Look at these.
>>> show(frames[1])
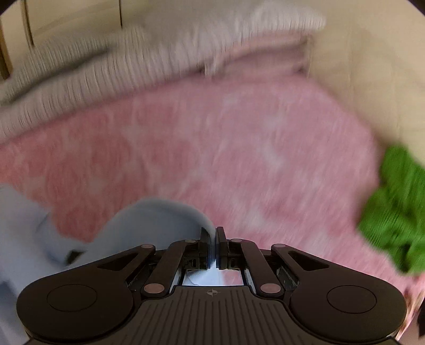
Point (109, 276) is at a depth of 6.0 cm.
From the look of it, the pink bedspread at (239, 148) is 43.1 cm from the camera.
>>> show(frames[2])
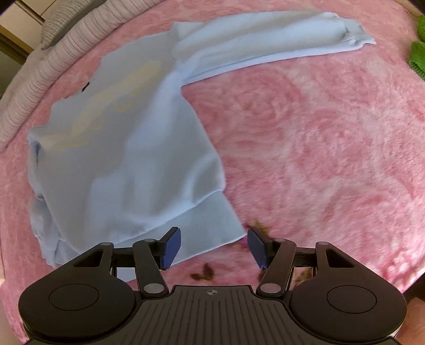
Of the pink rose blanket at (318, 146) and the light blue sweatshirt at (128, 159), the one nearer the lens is the pink rose blanket.
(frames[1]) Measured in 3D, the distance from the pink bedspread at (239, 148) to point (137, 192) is 23.2 cm.
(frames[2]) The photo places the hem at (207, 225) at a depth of 20.5 cm.
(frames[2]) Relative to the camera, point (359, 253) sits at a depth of 16.7 cm.
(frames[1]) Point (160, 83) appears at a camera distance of 47.7 cm.
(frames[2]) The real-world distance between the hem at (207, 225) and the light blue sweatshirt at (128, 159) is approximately 14.7 cm.
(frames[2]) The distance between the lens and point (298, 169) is 20.4 cm.
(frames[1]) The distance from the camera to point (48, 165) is 36.6 cm.
